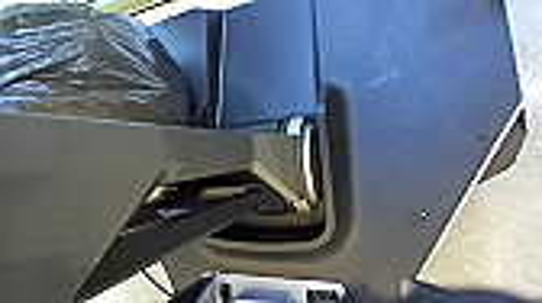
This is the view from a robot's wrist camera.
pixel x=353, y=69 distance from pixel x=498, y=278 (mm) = 514
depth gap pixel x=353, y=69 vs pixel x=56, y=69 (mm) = 125
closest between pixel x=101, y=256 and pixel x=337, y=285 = pixel x=101, y=256
